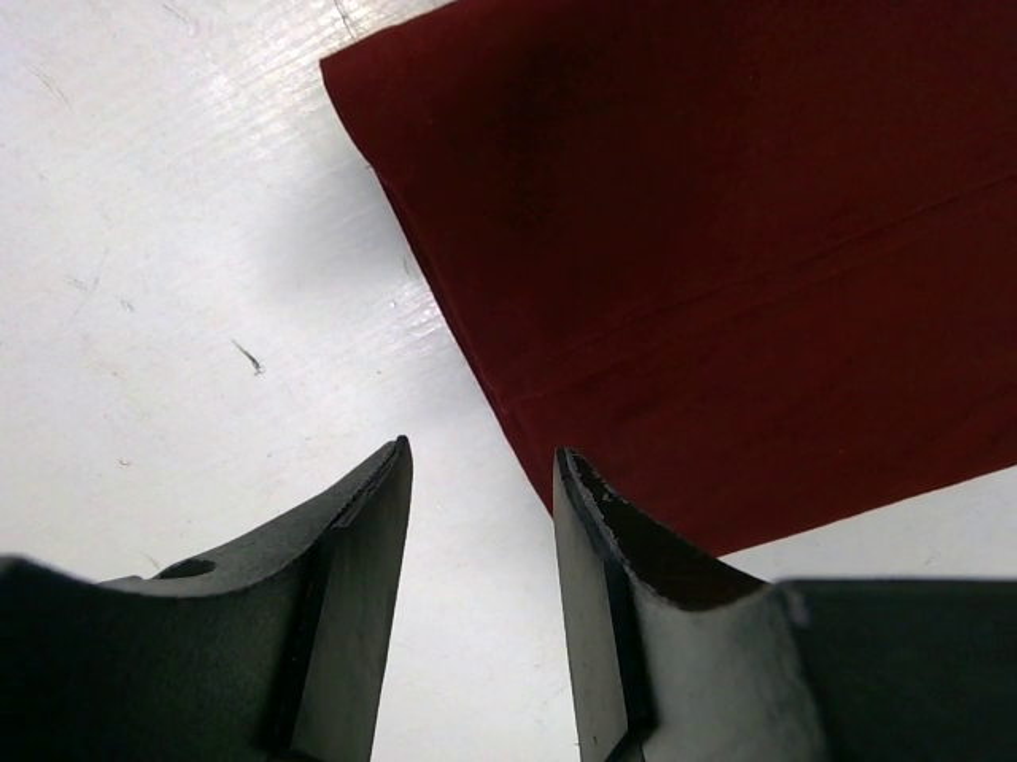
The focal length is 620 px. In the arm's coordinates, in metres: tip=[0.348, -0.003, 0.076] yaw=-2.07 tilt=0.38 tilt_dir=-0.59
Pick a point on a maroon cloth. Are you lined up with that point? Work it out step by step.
Maroon cloth: at (711, 230)
Spot straight below the gripper: (483, 347)
Error right in the image ≈ 0.069 m
Error up in the image ≈ 0.039 m
Image right, in the arm's axes = (cos(yaw), sin(yaw)) = (cos(-2.07), sin(-2.07)) = (-0.479, -0.878)
Image up, in the arm's axes = (-sin(yaw), cos(yaw)) = (0.878, -0.479)
Move = error right × image right + error up × image up = 0.069 × (-0.479, -0.878) + 0.039 × (0.878, -0.479) = (0.001, -0.079) m
New position = tip + move = (0.348, -0.003) + (0.001, -0.079) = (0.349, -0.082) m
Length of the move = √(0.001² + (-0.079)²) = 0.079 m
Lined up (within 0.02 m)? 0.079 ≥ 0.02, so no
